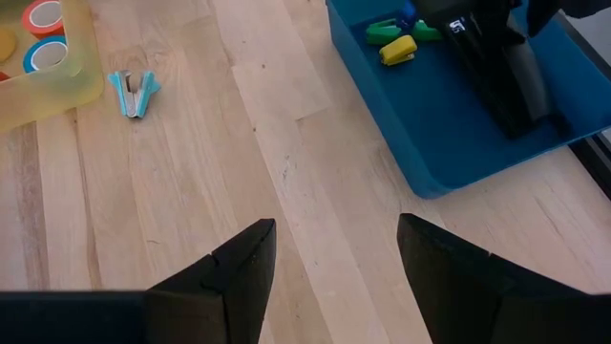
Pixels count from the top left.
If the camera swivels sideways, in which direction, left or right, does the stapler @ x=491, y=48 get centred before it is lost? Answer in JSON.
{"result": "right"}
To push the stapler @ x=491, y=48 aside, should the gripper travel along the left or right part of the frame? Answer in JSON.
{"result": "right"}
